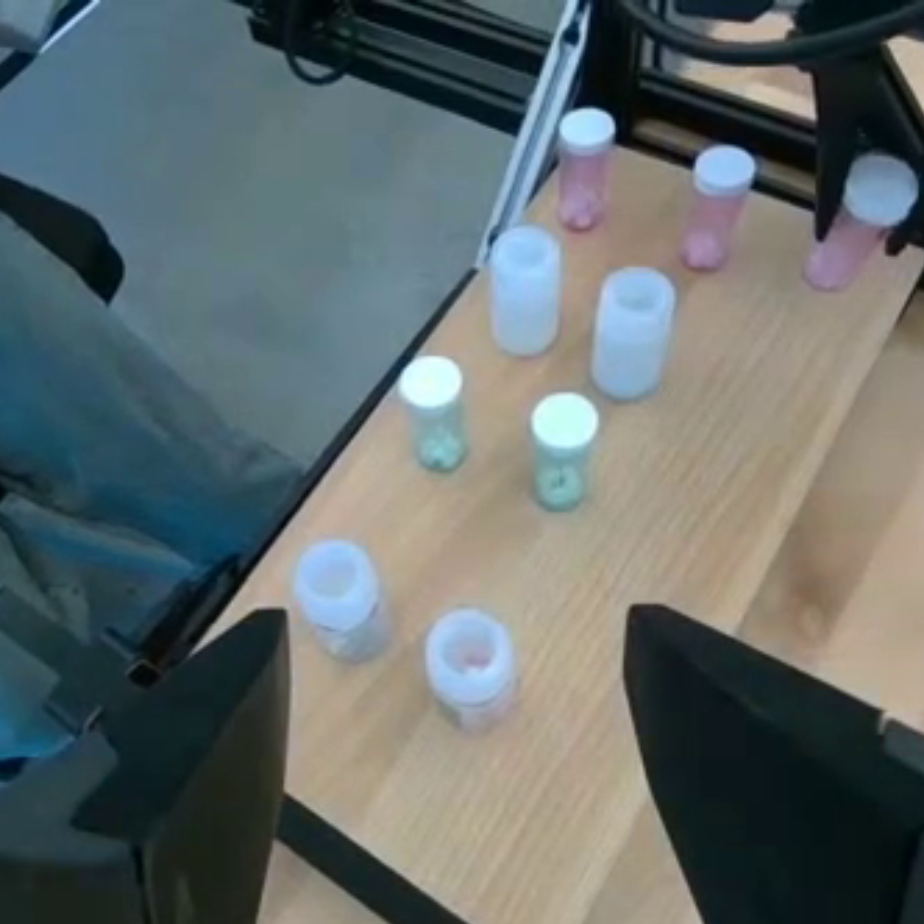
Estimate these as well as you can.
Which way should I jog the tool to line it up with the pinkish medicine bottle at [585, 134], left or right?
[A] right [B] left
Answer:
A
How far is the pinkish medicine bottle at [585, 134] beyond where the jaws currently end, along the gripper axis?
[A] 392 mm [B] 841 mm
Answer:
A
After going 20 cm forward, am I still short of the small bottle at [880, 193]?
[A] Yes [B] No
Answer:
A
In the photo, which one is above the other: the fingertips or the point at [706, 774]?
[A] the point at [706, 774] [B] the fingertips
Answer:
B
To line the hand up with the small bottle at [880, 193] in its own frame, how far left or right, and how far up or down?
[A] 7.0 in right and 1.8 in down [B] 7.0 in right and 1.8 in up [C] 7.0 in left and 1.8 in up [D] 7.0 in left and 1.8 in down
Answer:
B
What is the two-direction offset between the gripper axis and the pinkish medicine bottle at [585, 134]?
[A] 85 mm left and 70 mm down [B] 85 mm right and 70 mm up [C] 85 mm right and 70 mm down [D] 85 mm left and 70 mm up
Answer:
B
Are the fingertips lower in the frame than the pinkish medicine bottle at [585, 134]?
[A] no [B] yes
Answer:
B
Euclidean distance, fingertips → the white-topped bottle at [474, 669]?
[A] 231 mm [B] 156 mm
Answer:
A
